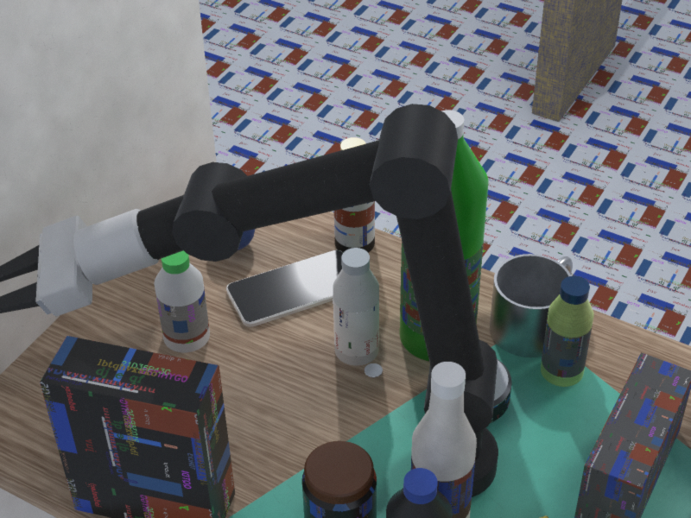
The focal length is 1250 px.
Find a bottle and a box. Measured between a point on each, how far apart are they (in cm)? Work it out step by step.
Bottle: at (447, 439), depth: about 113.3 cm
Box: at (139, 432), depth: about 115.7 cm
Difference across the image: about 28.3 cm
Depth difference = 115.7 - 113.3 = 2.4 cm
Distance = sqrt(difference across the image^2 + depth difference^2) = sqrt(28.3^2 + 2.4^2) = 28.4 cm
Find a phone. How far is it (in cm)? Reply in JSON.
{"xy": [286, 289], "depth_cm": 149.7}
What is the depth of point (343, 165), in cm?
106.0
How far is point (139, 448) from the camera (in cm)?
117.5
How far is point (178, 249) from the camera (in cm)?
120.5
